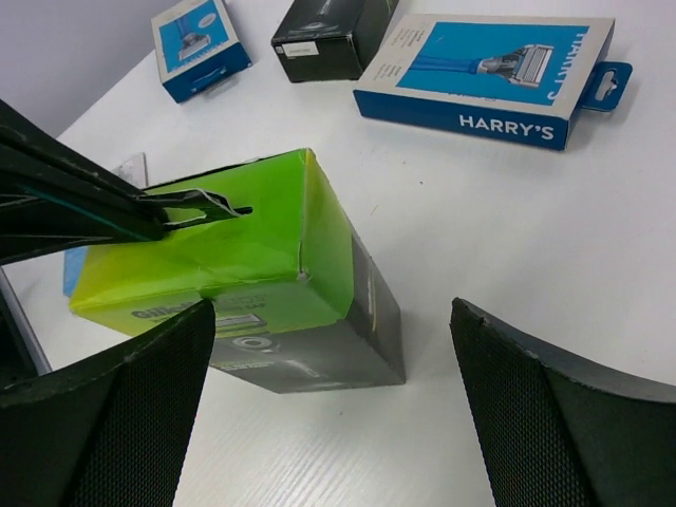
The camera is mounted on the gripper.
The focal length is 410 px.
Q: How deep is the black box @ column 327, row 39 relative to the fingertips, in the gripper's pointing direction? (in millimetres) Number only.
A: 349
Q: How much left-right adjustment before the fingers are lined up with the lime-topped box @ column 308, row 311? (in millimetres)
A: left by 8
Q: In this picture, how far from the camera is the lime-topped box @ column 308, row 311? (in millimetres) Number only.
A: 154
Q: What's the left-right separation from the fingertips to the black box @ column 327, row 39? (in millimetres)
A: left by 4
